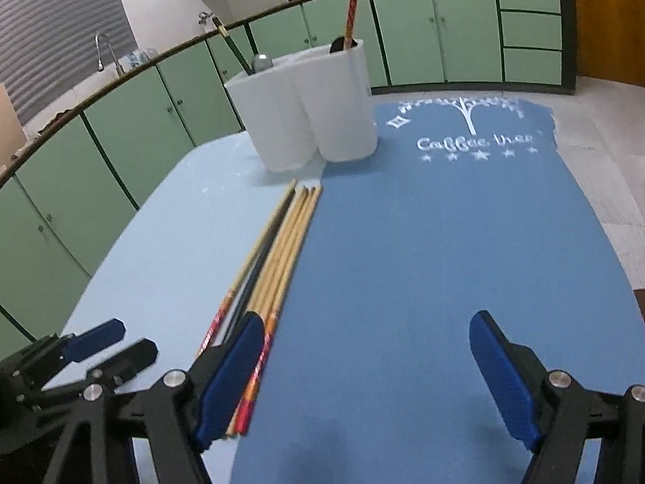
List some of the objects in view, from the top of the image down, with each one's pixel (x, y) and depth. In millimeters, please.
1. green cabinet: [285, 31]; 1750 mm
2. green cabinet: [228, 65]; 1692 mm
3. green cabinet: [191, 76]; 1420 mm
4. green cabinet: [137, 125]; 1170 mm
5. wooden chopstick: [224, 307]; 219 mm

